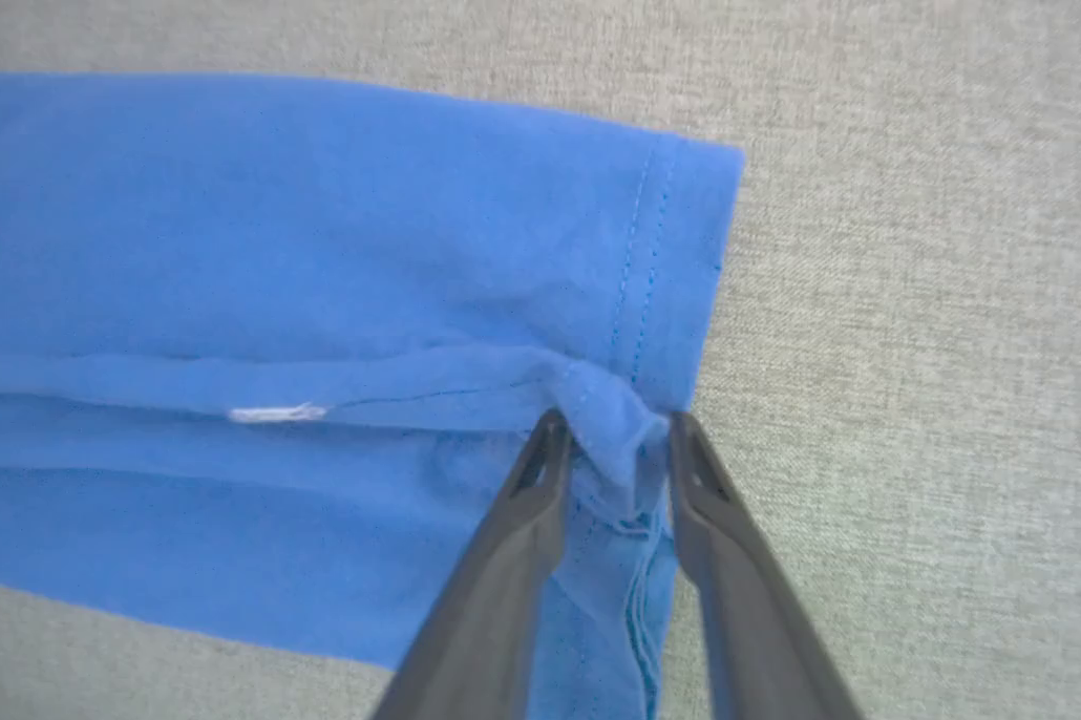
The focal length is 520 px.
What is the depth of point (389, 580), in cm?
11.3
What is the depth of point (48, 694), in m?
0.14
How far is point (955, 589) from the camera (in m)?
0.11
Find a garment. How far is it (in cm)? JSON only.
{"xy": [283, 279], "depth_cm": 11.4}
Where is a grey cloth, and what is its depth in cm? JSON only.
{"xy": [982, 400], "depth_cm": 11.2}
